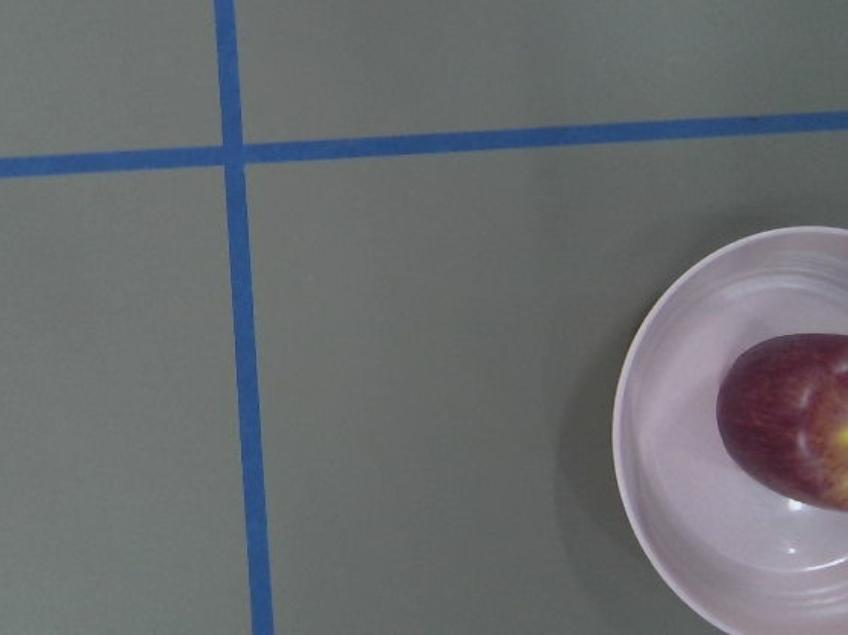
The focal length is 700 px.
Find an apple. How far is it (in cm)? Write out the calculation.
Position in the image: (782, 403)
Edge pixels: (782, 337), (782, 493)
Apparent size = 493 - 337 = 156 px
Actual size ≈ 6.8 cm
Distance = focal length · actual size / apparent size = 700 · 6.8 / 156 = 30.5 cm
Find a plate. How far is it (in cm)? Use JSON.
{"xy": [754, 558], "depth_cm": 34.0}
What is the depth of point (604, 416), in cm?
34.9
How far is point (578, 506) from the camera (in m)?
0.346
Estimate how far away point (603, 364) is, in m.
0.350
